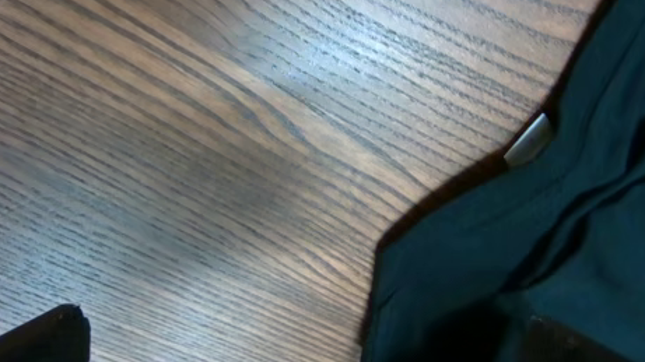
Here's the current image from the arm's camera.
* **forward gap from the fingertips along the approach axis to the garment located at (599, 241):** 115 mm
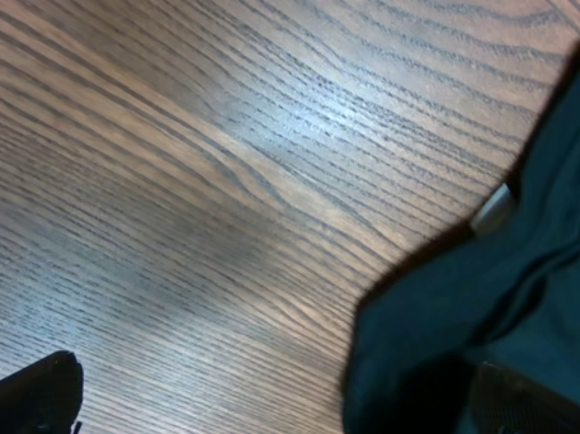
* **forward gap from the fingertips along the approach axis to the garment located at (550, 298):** 113 mm
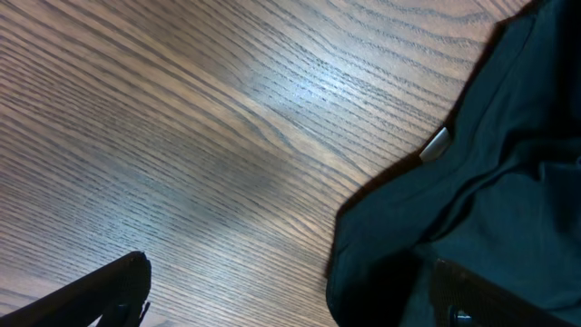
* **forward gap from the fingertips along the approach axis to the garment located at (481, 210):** 114 mm
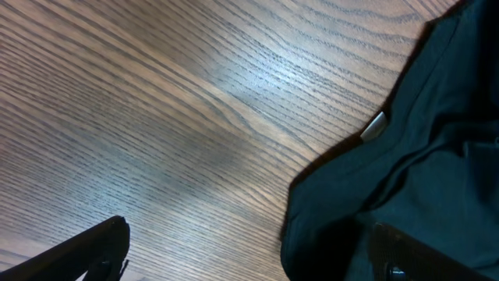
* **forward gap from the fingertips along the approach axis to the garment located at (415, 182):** 115 mm
